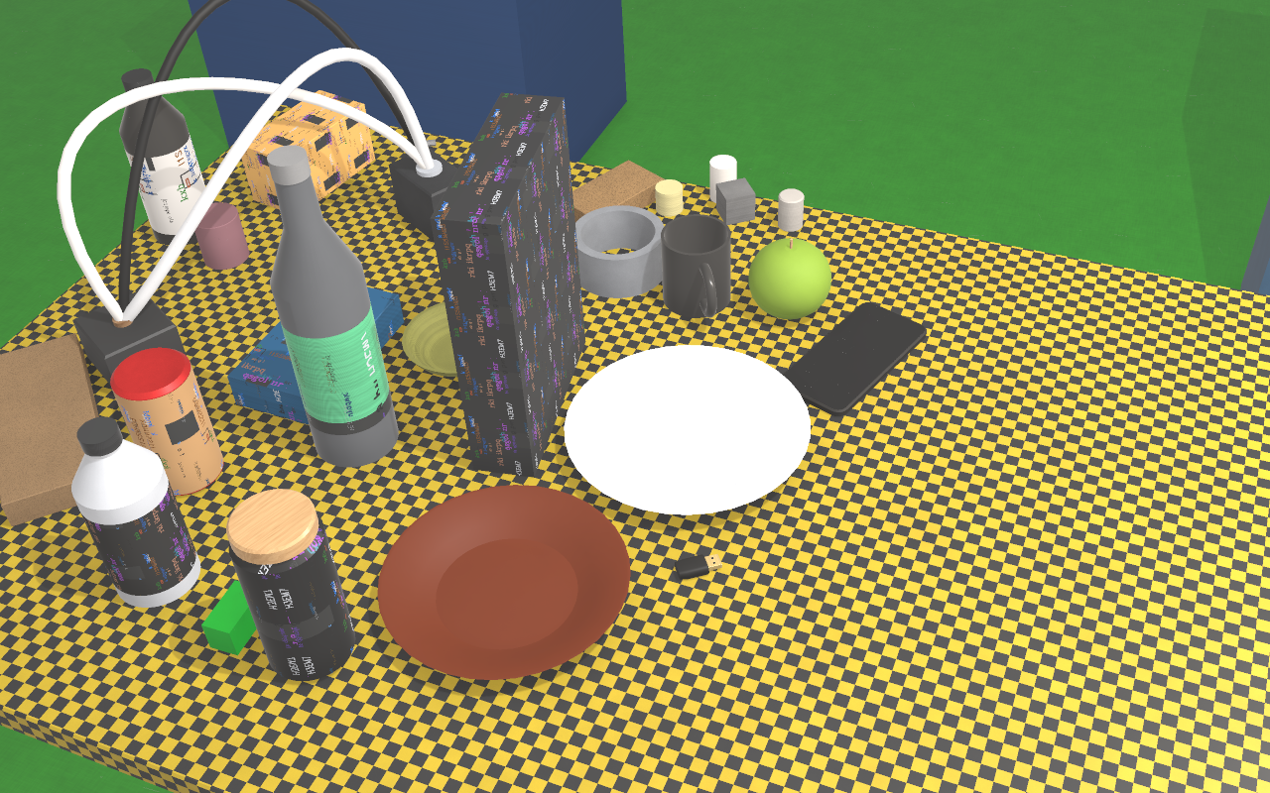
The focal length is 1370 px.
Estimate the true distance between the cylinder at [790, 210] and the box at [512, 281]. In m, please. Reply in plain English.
Estimated: 0.47 meters.
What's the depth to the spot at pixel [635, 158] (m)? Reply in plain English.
3.06 meters or so.
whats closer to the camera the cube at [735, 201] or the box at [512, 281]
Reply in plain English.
Going with the box.
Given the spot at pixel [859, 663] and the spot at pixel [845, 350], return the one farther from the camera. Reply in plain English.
The spot at pixel [845, 350] lies farther out.
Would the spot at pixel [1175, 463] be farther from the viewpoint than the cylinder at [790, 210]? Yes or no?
no
